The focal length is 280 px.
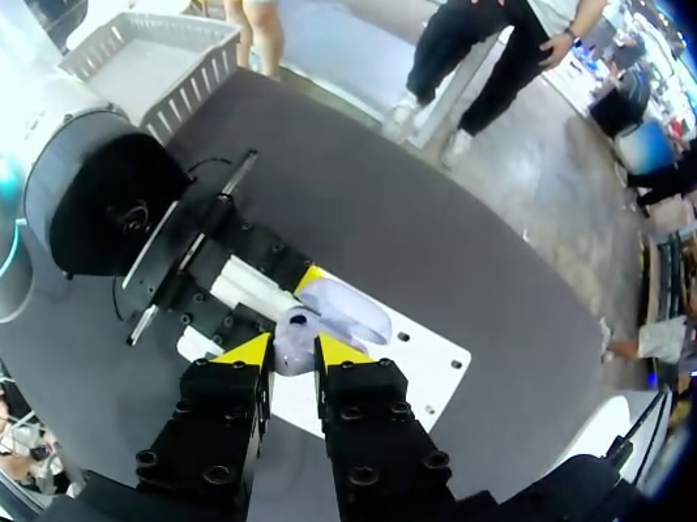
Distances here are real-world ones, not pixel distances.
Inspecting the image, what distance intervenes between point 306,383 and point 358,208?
0.633 ft

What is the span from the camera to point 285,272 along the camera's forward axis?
5.40 inches

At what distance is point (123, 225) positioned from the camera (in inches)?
3.48

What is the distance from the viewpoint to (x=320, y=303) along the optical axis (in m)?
0.120

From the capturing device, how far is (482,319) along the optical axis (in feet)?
0.999

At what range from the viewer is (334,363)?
93 mm

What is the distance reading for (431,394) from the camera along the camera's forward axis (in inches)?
10.85

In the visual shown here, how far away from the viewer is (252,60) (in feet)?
3.267

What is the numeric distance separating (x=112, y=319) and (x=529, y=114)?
211.0 centimetres

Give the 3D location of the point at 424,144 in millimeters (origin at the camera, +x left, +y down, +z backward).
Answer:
(-367, -527, -1165)

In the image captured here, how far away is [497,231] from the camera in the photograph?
32.7cm

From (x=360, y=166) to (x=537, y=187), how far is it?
1.432 metres

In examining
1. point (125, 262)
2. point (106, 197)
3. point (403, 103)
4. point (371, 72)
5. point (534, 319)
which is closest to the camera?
point (106, 197)

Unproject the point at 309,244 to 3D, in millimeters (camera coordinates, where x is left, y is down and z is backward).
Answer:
(40, -17, -284)

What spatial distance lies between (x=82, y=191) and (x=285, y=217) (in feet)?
0.746

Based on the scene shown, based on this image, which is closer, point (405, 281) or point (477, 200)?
point (405, 281)

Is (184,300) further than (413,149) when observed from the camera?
No

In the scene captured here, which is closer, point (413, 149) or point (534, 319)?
point (534, 319)

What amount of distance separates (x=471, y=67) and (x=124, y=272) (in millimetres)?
995

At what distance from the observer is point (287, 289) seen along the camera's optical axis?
0.136 m

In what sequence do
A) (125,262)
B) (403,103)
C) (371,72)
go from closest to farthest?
(125,262)
(403,103)
(371,72)

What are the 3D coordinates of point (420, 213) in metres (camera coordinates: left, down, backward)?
(-0.085, -0.054, -0.311)

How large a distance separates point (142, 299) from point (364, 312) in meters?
0.110
